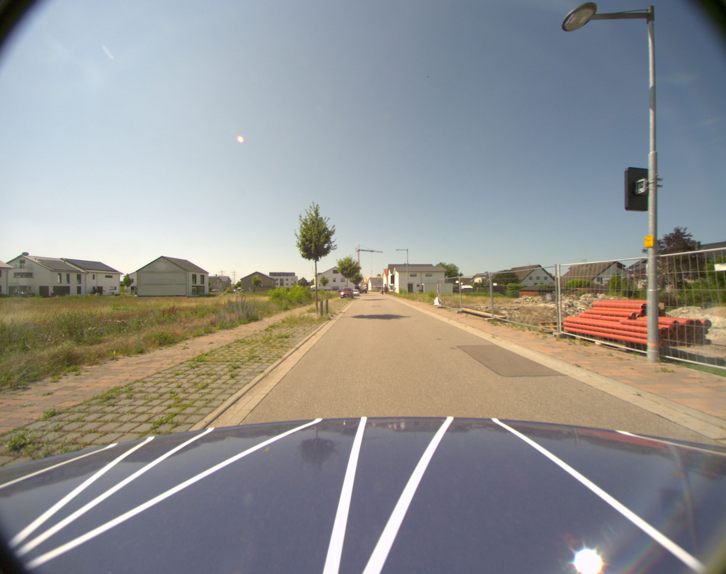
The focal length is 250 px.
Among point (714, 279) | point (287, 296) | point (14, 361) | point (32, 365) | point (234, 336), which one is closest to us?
point (714, 279)

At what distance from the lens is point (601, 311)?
6.10 metres

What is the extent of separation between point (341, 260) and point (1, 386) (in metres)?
30.1

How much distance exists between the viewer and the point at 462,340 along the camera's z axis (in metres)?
7.62

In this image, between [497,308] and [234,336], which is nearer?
[234,336]

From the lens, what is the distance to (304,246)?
13.9 metres

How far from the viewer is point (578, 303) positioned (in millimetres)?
22430

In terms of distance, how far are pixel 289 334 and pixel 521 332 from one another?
25.7ft

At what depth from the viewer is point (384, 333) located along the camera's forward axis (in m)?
9.26

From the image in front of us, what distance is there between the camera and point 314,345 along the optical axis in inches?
303

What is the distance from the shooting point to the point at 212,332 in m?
8.93

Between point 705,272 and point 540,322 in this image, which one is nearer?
point 705,272

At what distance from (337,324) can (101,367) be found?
25.5 feet

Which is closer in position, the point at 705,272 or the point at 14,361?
the point at 705,272

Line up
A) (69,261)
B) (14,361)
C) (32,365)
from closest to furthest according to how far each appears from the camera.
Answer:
(32,365)
(14,361)
(69,261)

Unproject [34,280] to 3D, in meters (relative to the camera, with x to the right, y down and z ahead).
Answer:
(-69.94, -2.06, 53.98)

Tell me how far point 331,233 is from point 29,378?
11382 mm

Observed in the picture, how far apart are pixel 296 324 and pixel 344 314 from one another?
5517 mm

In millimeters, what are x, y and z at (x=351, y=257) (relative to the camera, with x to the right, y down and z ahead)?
(-1664, -4363, 34110)

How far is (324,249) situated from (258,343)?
273 inches

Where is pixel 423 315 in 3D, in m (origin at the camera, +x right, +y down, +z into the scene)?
(3.36, 1.44, 14.47)

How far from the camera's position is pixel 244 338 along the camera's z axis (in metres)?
8.21

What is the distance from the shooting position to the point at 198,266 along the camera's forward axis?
222 ft
